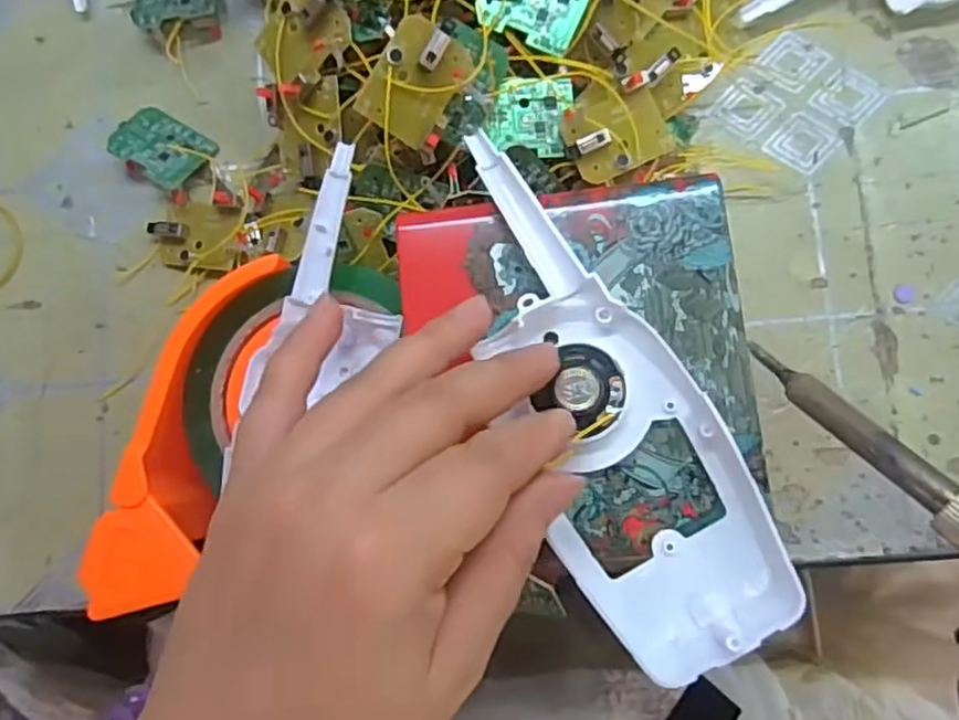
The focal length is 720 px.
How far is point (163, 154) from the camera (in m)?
0.337
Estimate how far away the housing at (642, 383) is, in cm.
21.5
